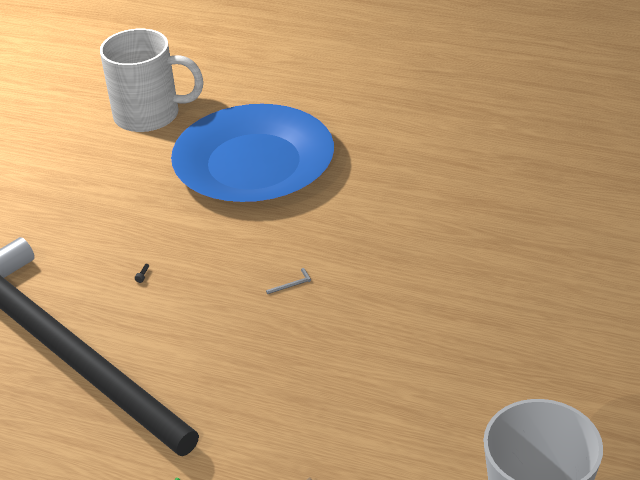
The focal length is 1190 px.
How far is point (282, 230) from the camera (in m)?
1.24
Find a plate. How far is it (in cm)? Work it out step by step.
Position in the image: (252, 152)
Opposite edges: (172, 153), (333, 153)
Size in pixels = 333 - 172 = 161 px
Physical size ~ 17.8 cm
Distance = focal length * physical size / size in pixels = 1190 * 17.8 / 161 = 131.6 cm
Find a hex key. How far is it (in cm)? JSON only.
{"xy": [292, 283], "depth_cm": 116.8}
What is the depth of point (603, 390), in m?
1.05
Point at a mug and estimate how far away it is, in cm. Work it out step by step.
Position in the image: (144, 82)
Opposite edges: (144, 29), (163, 126)
Size in pixels = sqrt((163 - 144)**2 + (126 - 29)**2) = 99 px
Physical size ~ 11.4 cm
Distance = focal length * physical size / size in pixels = 1190 * 11.4 / 99 = 137.0 cm
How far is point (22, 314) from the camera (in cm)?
112.7
